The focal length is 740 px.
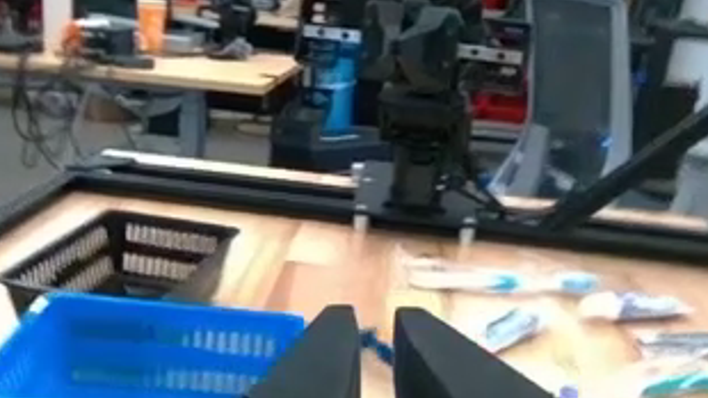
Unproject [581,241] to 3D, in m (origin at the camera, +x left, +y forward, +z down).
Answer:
(-0.227, 0.756, 0.043)

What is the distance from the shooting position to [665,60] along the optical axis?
3.659 m

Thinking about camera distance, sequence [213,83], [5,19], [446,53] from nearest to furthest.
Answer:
[446,53]
[213,83]
[5,19]

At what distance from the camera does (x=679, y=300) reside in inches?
26.07

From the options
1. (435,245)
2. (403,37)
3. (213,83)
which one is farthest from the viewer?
(213,83)

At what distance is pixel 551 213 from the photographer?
76.6 cm

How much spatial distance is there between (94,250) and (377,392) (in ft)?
0.791

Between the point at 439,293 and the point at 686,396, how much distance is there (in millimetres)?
199

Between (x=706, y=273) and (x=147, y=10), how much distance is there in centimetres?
206.4

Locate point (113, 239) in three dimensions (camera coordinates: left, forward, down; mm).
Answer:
(190, 570, 31)

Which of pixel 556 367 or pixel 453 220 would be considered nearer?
pixel 556 367

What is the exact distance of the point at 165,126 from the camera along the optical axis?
369.7 cm

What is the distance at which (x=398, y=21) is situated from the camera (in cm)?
56.1

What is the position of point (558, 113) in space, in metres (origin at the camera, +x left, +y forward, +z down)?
(-0.541, 2.012, -0.227)

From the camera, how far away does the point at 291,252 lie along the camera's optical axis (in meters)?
0.669

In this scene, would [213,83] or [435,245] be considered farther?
[213,83]

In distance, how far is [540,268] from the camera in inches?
27.44

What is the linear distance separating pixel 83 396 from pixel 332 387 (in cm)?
38.1

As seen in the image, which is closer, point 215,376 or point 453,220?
point 215,376

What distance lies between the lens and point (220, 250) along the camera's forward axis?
0.538 metres

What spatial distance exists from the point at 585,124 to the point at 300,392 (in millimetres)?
1980

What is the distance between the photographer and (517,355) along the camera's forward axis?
20.76 inches

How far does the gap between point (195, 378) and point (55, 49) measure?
6.667 ft
